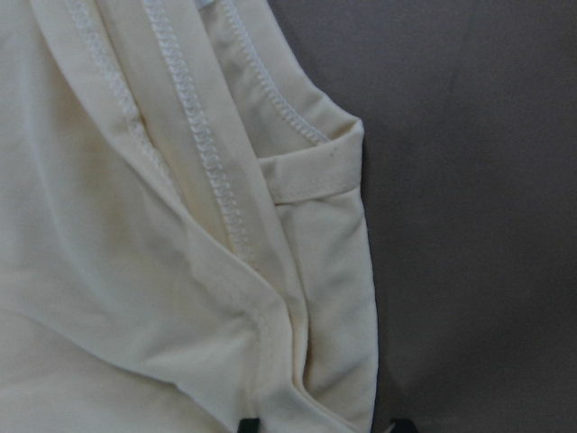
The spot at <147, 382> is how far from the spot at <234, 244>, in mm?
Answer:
Roughly 66 millimetres.
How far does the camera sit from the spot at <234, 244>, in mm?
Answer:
Roughly 156 millimetres.
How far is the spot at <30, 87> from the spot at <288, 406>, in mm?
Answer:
Roughly 158 millimetres.
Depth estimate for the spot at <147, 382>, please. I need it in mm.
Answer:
Roughly 165 millimetres.
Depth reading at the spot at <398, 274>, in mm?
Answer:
Roughly 150 millimetres.
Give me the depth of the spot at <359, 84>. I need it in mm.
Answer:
Roughly 151 millimetres.
